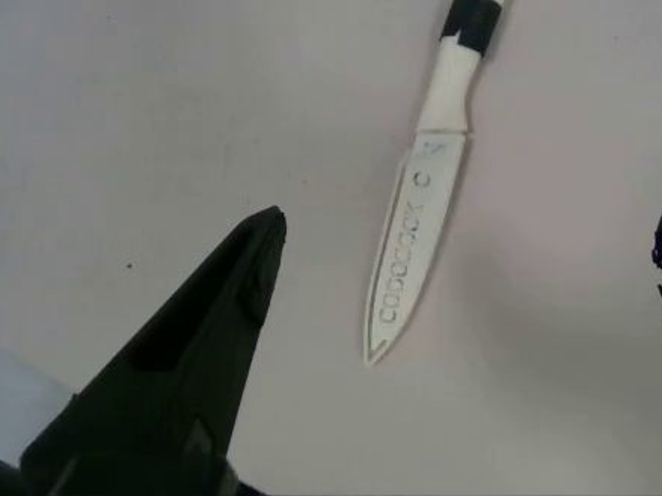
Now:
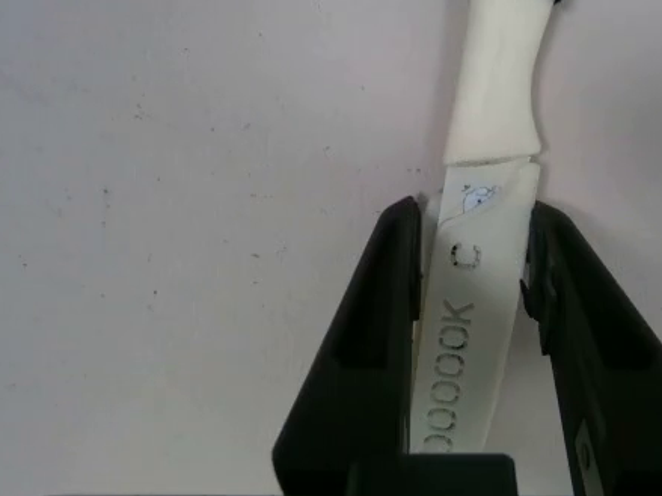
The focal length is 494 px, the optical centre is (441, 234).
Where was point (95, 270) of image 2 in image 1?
[249, 203]
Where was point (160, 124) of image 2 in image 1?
[291, 134]
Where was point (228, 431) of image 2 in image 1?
[303, 294]
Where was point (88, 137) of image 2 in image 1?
[257, 139]
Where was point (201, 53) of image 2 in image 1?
[314, 103]
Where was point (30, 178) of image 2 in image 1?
[227, 157]
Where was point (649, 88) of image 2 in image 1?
[522, 124]
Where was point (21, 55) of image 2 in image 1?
[234, 102]
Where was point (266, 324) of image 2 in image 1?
[329, 235]
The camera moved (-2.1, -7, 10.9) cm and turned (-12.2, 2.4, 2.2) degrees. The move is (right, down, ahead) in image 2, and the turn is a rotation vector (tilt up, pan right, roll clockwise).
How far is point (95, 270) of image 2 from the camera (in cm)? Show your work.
Same point in image 1: (249, 203)
Lens distortion: small
With the camera's turn undone = (249, 203) rotated by (12.2, -2.4, -2.2) degrees = (214, 101)
Parallax in y = 101 - 270 = -169 px
Pixels from centre = 101 - 234 = -133 px
Depth = (focal length * move down - pixels from centre * move ahead) / parallax = (494 * (-7) - (-133) * 10.9) / (-169) = (-3458 - (-1449.7)) / (-169) = -2008.3 / (-169) = 11.9 cm
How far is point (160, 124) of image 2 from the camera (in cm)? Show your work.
Same point in image 1: (291, 134)
Lens distortion: small
With the camera's turn undone = (291, 134) rotated by (12.2, -2.4, -2.2) degrees = (251, 22)
Parallax in y = 22 - 124 = -102 px
Pixels from centre = 22 - 234 = -212 px
Depth = (focal length * move down - pixels from centre * move ahead) / parallax = (494 * (-7) - (-212) * 10.9) / (-102) = (-3458 - (-2310.8)) / (-102) = -1147.2 / (-102) = 11.2 cm
